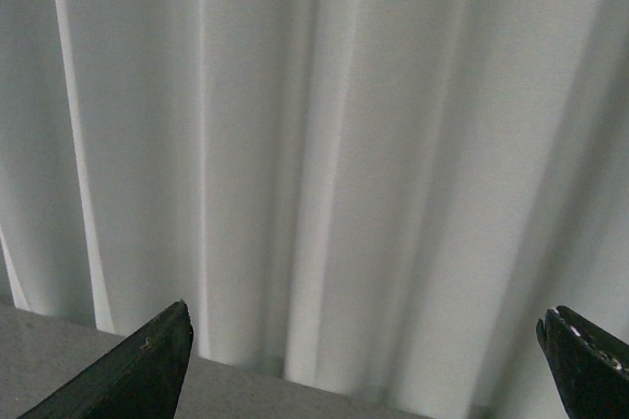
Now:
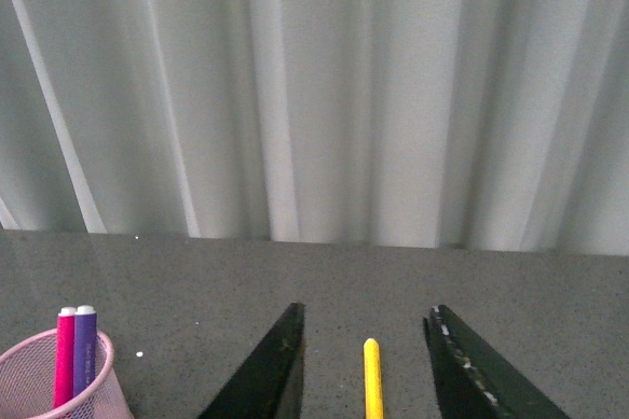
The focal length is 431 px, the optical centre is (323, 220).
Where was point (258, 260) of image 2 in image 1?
[265, 405]
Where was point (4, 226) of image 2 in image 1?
[16, 304]
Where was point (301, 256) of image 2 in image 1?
[312, 410]
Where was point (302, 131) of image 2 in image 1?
[337, 284]
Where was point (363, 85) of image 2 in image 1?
[410, 247]
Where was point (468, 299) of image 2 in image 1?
out of view
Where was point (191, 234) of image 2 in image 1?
[200, 351]
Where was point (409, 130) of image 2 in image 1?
[453, 305]
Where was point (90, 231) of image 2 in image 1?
[98, 327]
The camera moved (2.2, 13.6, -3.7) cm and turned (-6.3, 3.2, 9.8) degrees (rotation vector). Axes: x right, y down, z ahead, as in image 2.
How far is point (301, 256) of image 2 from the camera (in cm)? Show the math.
Same point in image 1: (312, 410)
Lens distortion: small
With the camera's turn undone = (312, 410) rotated by (6.3, -3.2, -9.8) degrees = (316, 357)
Parallax in y = 357 - 256 = 101 px
Pixels from centre = 357 - 220 = 137 px
Depth = (focal length × move down - pixels from centre × move ahead) / parallax = (431 × 13.6 - 137 × (-3.7)) / 101 = (5861.6 - (-506.9)) / 101 = 6368.5 / 101 = 63.1 cm
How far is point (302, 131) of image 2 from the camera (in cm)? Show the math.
Same point in image 1: (337, 284)
Lens distortion: small
With the camera's turn undone = (337, 284) rotated by (6.3, -3.2, -9.8) degrees = (320, 235)
Parallax in y = 235 - 131 = 104 px
Pixels from centre = 235 - 220 = 15 px
Depth = (focal length × move down - pixels from centre × move ahead) / parallax = (431 × 13.6 - 15 × (-3.7)) / 104 = (5861.6 - (-55.5)) / 104 = 5917.1 / 104 = 56.9 cm
